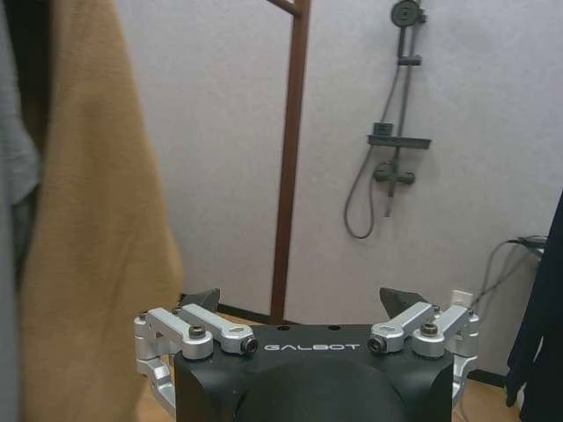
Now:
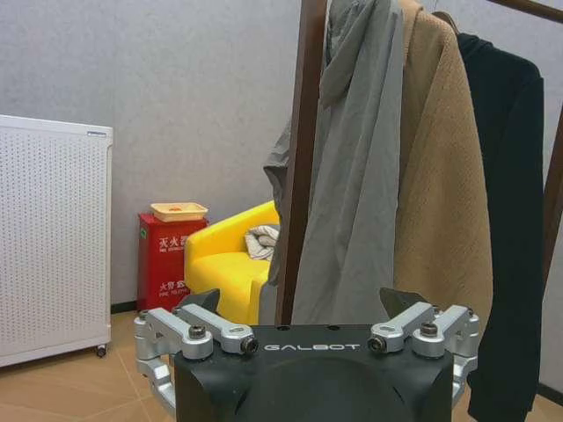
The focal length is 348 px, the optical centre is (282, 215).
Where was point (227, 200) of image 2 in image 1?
hidden
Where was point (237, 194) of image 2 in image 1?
hidden
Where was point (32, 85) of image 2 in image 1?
out of view
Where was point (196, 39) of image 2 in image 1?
out of view
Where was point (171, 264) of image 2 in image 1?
out of view
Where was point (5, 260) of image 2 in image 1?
out of view
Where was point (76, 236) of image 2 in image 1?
out of view
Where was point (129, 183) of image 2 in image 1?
out of view
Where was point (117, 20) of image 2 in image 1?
out of view
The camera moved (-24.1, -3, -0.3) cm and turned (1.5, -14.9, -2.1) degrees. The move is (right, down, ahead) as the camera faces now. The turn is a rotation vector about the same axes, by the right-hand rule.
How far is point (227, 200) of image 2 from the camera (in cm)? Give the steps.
Match in image 1: hidden, so can't triangulate
Depth by eye ~ 217.9 cm
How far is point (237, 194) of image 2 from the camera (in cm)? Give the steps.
Match in image 1: hidden, so can't triangulate
Depth by eye ~ 221.7 cm
